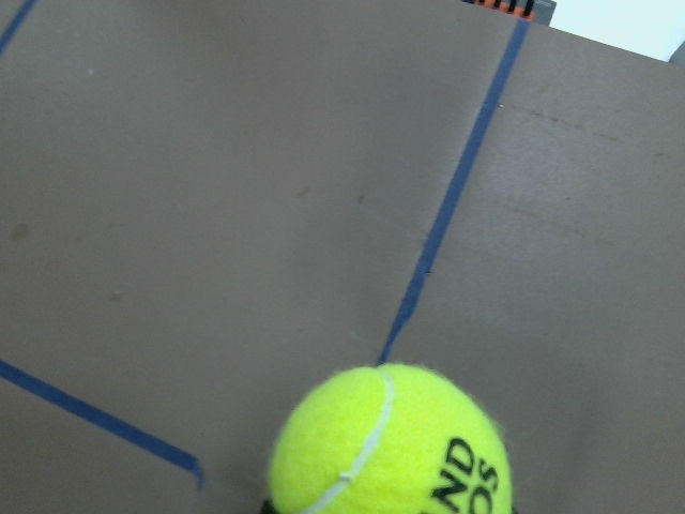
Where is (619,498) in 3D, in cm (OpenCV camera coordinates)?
(16.8, 14.9, 30.1)

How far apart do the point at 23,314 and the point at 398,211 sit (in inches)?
11.19

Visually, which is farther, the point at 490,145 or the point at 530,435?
the point at 490,145

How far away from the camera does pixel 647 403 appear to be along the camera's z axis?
31.4cm

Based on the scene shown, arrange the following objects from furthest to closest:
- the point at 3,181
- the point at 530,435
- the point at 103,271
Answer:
the point at 3,181 → the point at 103,271 → the point at 530,435

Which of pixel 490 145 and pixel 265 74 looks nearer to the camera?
pixel 490 145

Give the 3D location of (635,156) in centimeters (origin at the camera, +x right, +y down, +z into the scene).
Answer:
(21.1, -7.1, 35.8)

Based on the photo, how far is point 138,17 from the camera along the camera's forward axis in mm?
424

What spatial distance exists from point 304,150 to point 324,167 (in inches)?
0.85

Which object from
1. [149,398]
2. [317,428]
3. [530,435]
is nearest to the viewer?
[317,428]

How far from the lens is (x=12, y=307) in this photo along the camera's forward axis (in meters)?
0.36

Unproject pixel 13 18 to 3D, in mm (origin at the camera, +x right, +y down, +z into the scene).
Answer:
(-292, -209, 434)

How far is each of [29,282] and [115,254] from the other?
0.07 m

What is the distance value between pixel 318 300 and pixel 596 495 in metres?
0.21

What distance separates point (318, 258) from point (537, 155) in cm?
17.8

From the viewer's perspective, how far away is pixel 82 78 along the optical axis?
41.1 cm

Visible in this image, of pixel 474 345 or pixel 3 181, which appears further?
pixel 3 181

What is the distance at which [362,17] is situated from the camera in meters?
0.41

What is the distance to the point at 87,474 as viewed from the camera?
0.33m

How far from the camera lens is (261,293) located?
0.35 meters

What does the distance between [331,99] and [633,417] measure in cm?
30.7

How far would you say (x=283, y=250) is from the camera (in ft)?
1.18

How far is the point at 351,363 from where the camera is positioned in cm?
33.4
